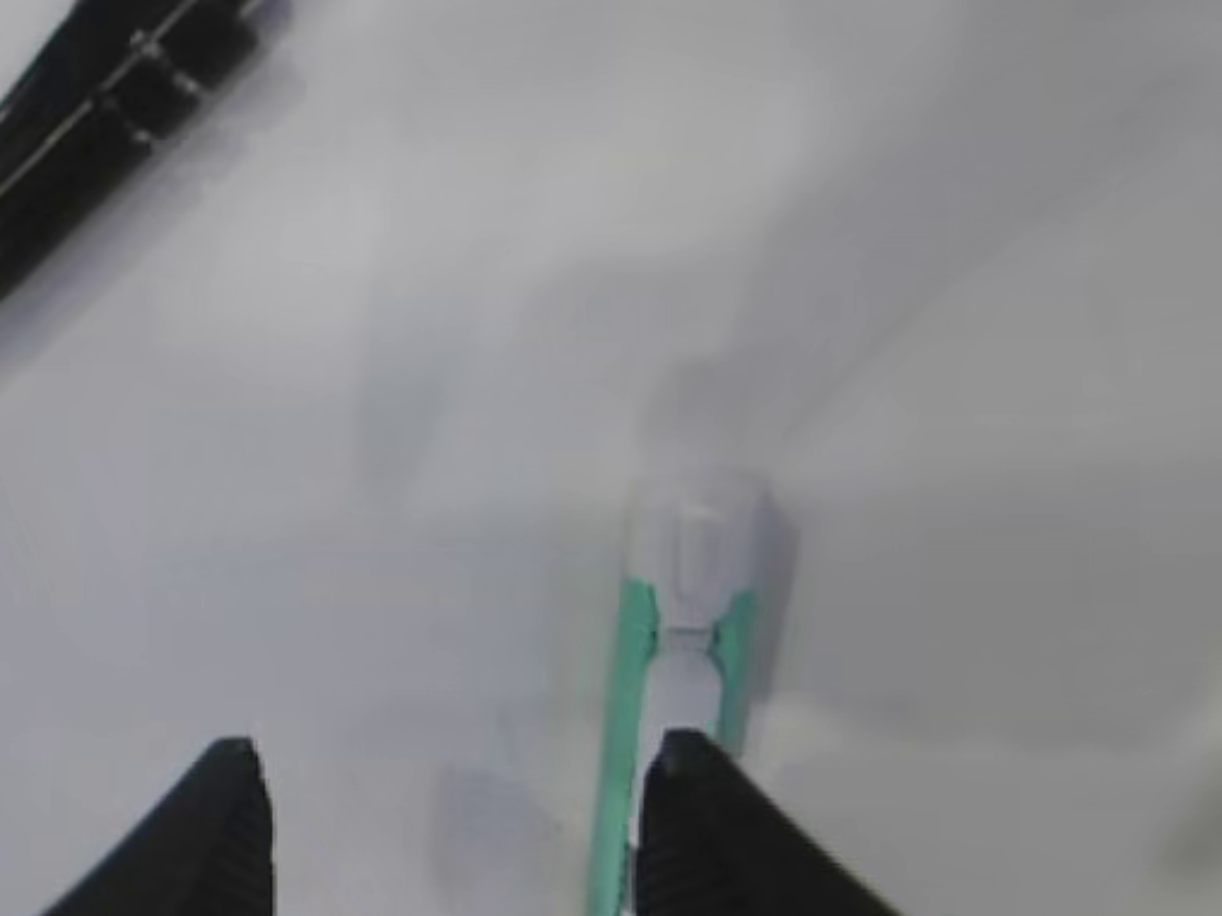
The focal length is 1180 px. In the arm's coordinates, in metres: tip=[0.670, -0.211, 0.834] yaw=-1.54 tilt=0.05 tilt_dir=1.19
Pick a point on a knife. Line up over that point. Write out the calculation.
Knife: at (678, 620)
Spot straight below the gripper: (455, 622)
Gap right in the picture ~ 0.026 m
Gap up in the picture ~ 0.006 m
Picture right, in the arm's axes = (cos(yaw), sin(yaw)) = (cos(-1.54), sin(-1.54)) = (0.031, -1.000)
Picture up, in the arm's axes = (-sin(yaw), cos(yaw)) = (1.000, 0.031)
Move = gap right * picture right + gap up * picture up = 0.026 * (0.031, -1.000) + 0.006 * (1.000, 0.031) = (0.007, -0.026) m
Target = tip + move = (0.670, -0.211) + (0.007, -0.026) = (0.677, -0.237) m
Distance to move = sqrt(0.007**2 + (-0.026)**2) = 0.027 m
Lined up before moving (within 0.02 m)? 0.027 >= 0.02, so no
